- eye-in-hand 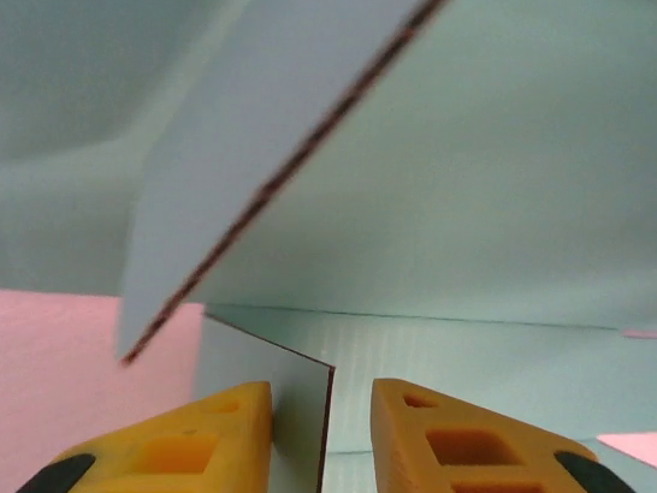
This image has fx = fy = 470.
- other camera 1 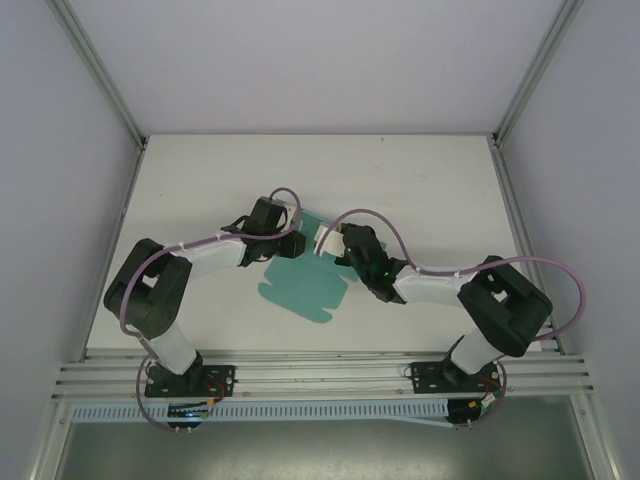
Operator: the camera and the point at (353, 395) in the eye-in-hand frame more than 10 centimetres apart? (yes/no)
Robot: Yes
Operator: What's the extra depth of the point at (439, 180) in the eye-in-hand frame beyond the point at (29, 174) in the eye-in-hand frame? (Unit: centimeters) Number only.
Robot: 4.6
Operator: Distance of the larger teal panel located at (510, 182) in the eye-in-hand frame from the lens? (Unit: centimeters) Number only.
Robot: 17.0
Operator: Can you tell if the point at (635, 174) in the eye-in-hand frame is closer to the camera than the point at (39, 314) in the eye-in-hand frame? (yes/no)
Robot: No
